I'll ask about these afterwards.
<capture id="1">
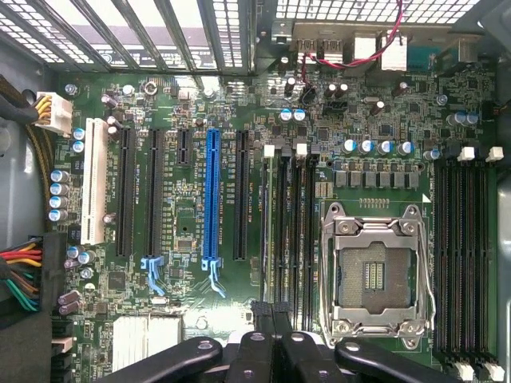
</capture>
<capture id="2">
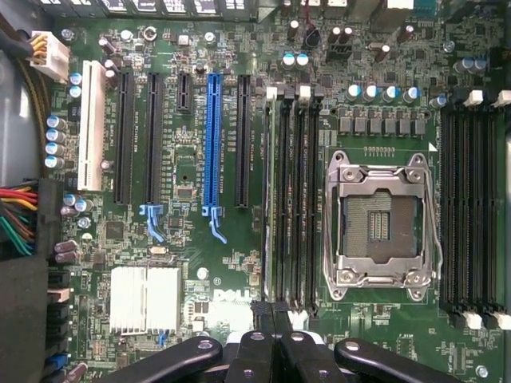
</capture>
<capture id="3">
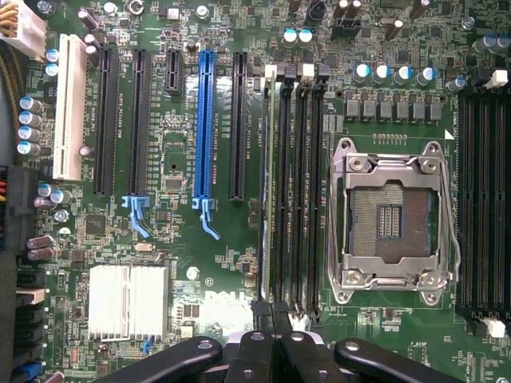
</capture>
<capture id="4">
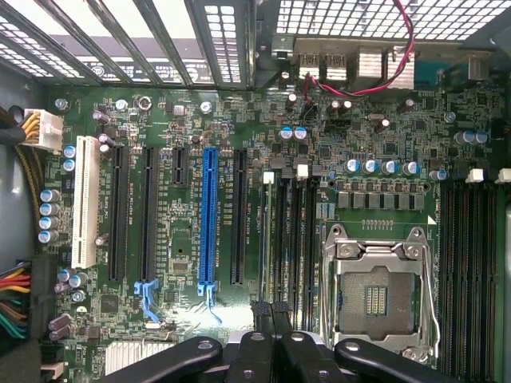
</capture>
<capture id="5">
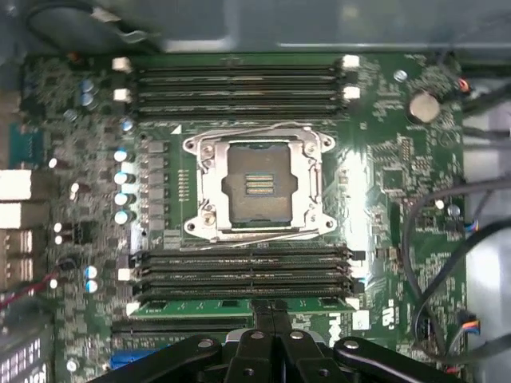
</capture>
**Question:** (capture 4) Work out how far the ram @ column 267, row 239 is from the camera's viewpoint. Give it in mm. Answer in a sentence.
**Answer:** Measured from the camera, the ram @ column 267, row 239 is 215 mm away.

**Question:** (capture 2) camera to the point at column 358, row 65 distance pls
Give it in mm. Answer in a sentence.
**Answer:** The distance from the camera to the point at column 358, row 65 is 222 mm.

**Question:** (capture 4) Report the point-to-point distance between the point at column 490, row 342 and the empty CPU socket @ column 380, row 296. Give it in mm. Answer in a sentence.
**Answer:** The actual distance between the point at column 490, row 342 and the empty CPU socket @ column 380, row 296 is close to 83 mm.

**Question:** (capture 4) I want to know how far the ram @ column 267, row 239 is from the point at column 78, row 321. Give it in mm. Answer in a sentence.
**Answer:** As the crow flies, the ram @ column 267, row 239 to the point at column 78, row 321 is 141 mm.

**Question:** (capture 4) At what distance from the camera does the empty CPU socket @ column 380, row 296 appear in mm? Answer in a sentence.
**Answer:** The depth of the empty CPU socket @ column 380, row 296 is 214 mm.

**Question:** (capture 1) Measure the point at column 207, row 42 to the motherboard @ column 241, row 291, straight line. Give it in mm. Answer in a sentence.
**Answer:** The point at column 207, row 42 and the motherboard @ column 241, row 291 are 164 mm apart.

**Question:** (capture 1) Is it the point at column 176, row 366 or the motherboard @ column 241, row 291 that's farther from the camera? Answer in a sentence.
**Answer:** Of the point at column 176, row 366 and the motherboard @ column 241, row 291, the one sitting further away is the motherboard @ column 241, row 291.

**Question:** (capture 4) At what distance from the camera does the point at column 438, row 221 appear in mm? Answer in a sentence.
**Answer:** The depth of the point at column 438, row 221 is 218 mm.

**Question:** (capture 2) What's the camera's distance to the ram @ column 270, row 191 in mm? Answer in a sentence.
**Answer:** The range from the camera to the ram @ column 270, row 191 is 200 mm.

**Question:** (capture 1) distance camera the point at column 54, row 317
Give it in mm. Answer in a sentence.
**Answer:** The point at column 54, row 317 appears at a camera distance of 220 mm.

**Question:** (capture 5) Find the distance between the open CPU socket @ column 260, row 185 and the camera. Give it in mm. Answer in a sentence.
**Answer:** From the lens, the open CPU socket @ column 260, row 185 is about 213 mm away.

